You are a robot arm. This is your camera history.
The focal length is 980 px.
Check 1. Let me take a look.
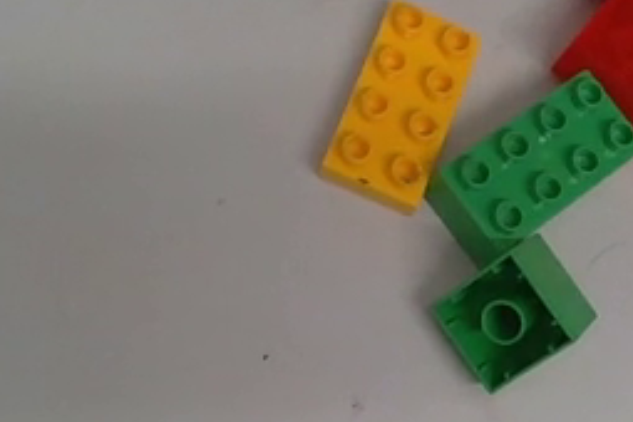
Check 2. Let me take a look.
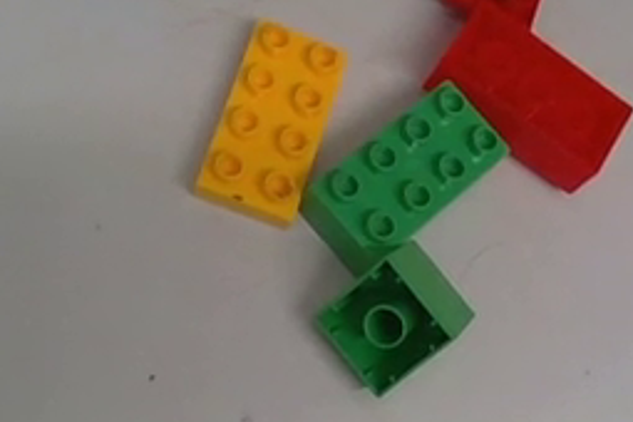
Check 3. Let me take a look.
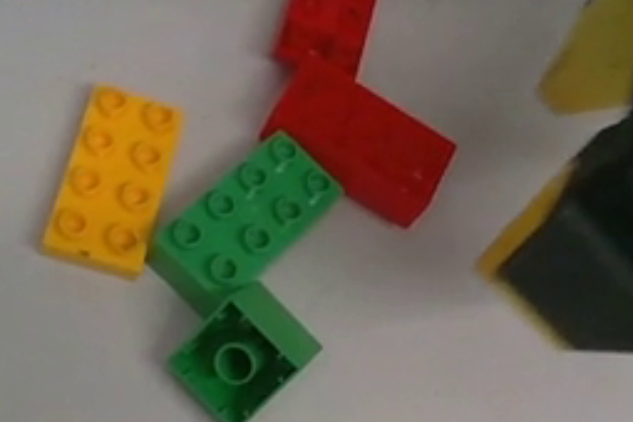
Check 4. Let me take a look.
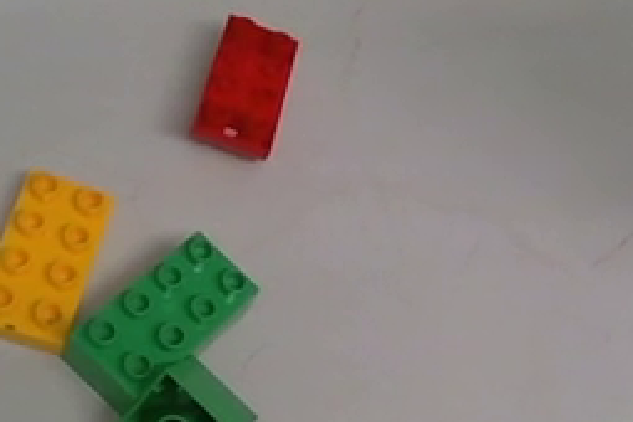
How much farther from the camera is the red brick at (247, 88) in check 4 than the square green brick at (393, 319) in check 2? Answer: 9.6 cm
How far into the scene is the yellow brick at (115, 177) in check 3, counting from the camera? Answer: 31.9 cm
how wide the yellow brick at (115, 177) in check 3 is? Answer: 3.2 cm
